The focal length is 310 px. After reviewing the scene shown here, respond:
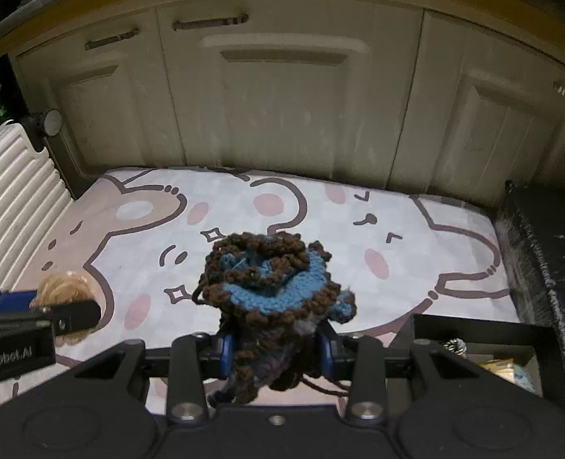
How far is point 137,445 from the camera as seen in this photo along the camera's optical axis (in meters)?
0.040

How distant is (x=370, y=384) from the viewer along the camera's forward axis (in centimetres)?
6.4

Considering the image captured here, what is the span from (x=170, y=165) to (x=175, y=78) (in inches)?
6.91

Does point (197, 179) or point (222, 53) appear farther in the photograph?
point (197, 179)

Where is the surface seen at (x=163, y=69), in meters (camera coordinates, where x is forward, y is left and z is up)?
(0.393, 0.176, 0.243)

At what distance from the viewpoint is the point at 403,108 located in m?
0.380

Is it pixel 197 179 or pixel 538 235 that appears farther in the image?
pixel 197 179

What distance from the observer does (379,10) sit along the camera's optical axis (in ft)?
0.937

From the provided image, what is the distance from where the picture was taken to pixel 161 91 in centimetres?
42.1

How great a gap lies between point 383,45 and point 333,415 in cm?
39.6

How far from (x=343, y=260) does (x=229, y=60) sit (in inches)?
12.22

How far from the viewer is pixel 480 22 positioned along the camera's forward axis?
0.250 meters

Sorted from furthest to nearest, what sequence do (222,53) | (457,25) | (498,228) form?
1. (498,228)
2. (222,53)
3. (457,25)

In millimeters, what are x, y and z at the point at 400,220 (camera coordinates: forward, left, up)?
(426, -172, 14)

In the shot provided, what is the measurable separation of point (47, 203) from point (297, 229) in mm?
443

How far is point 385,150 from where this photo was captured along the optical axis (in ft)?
1.426

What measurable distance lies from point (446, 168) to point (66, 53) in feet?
2.173

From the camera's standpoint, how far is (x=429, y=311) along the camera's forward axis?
32.4 centimetres

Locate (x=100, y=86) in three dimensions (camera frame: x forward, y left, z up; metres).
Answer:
(0.417, 0.309, 0.250)

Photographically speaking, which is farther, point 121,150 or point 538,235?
point 121,150

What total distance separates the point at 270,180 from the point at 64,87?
430 mm

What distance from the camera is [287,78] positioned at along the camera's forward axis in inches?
15.06

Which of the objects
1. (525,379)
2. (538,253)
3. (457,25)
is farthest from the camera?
(538,253)
